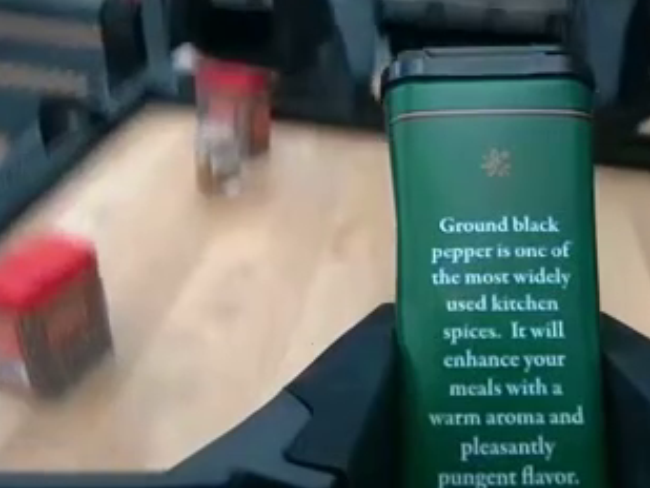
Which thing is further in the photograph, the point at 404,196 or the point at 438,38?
the point at 438,38

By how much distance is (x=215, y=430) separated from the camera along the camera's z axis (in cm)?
43.0

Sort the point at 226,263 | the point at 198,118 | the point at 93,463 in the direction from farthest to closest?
the point at 198,118 > the point at 226,263 > the point at 93,463

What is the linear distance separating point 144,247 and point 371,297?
0.193 metres

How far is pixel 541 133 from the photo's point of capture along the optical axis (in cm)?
8.9

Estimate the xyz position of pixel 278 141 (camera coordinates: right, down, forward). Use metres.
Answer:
(-0.047, -0.110, 0.744)

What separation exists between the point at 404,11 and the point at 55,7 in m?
3.819

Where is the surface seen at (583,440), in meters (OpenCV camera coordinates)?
(0.032, 0.024, 0.080)

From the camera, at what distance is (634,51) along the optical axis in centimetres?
19.5

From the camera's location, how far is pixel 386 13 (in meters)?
0.223

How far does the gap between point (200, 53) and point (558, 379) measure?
18.5 centimetres

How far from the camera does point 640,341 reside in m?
0.085

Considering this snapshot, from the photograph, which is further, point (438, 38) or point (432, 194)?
point (438, 38)

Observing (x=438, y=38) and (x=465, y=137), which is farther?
(x=438, y=38)

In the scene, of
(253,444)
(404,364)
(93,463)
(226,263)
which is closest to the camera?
(253,444)

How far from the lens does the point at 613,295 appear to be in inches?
21.28

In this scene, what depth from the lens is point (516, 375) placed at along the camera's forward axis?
83 mm

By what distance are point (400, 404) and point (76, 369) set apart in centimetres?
40.7

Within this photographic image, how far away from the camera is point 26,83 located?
112.26 inches

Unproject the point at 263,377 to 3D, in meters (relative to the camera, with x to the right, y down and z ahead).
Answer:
(-0.038, 0.088, 0.464)

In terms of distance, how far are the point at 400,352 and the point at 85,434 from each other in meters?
0.382

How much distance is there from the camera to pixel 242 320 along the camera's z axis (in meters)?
0.511

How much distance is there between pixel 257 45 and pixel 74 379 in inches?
11.98
